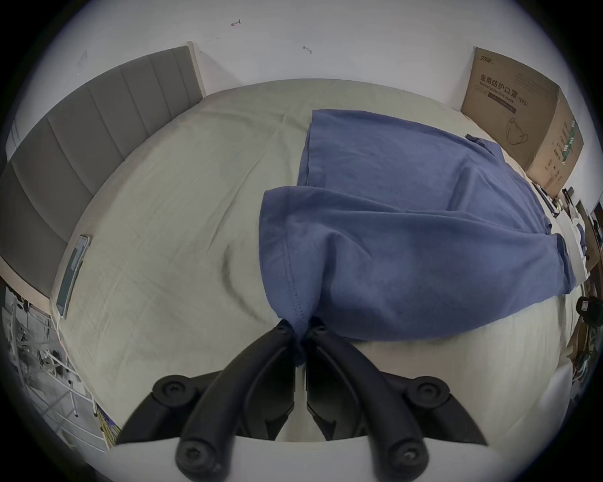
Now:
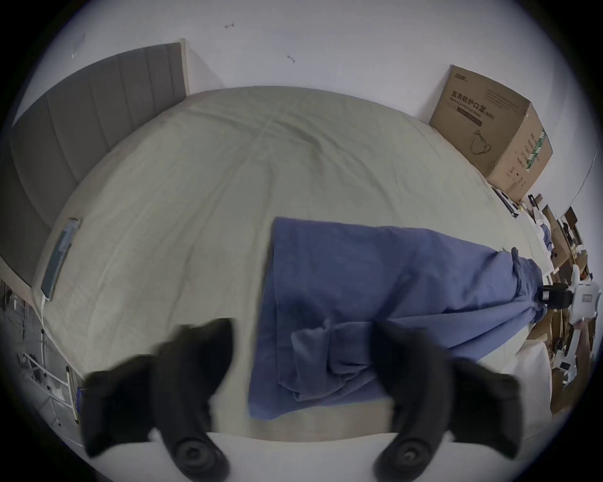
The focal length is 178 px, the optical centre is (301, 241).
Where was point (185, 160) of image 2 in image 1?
[193, 167]
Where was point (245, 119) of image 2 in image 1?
[261, 114]
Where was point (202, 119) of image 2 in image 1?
[215, 119]
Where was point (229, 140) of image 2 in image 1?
[242, 139]
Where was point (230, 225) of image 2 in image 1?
[237, 251]
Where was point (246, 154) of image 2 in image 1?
[261, 155]
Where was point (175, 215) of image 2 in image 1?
[177, 237]
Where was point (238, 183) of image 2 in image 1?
[250, 193]
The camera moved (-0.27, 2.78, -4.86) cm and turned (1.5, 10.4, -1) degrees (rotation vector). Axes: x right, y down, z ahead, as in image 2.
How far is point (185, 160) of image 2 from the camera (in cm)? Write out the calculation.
In image 1: (193, 167)
Lens distortion: too large to triangulate
Depth ≈ 24.2 cm
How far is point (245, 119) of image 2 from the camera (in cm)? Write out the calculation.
In image 1: (261, 114)
Lens distortion: too large to triangulate
Depth ≈ 35.1 cm
